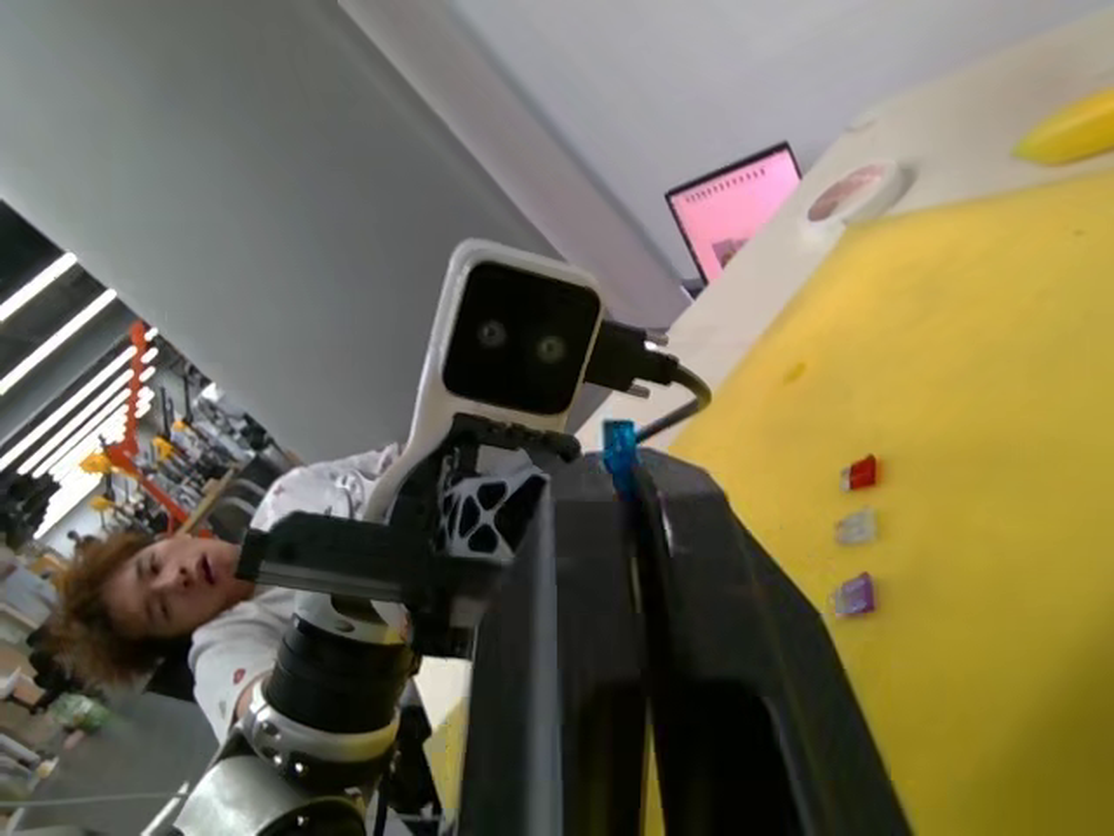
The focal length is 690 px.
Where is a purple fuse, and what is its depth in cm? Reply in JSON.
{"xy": [853, 600], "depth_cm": 29.0}
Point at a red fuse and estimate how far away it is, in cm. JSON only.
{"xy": [857, 478], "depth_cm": 34.5}
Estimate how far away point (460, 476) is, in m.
0.191
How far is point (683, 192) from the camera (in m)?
1.250
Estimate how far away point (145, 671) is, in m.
1.005
